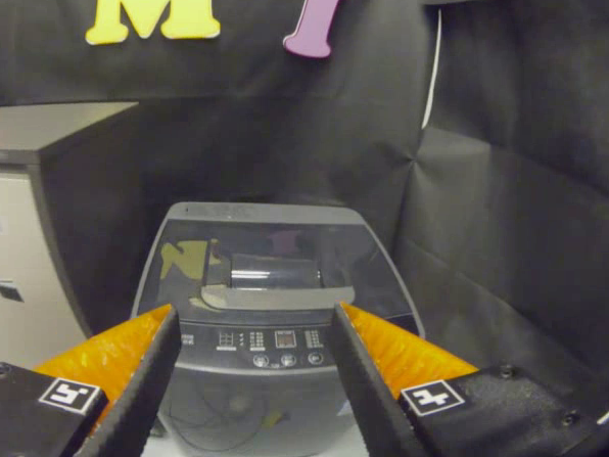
[INFO] range to point (328, 189): 102.4 centimeters
[INFO] point-to-point distance point (328, 189)–point (53, 45): 95.8 centimeters
[INFO] distant one of point (383, 375), point (505, 97): point (505, 97)
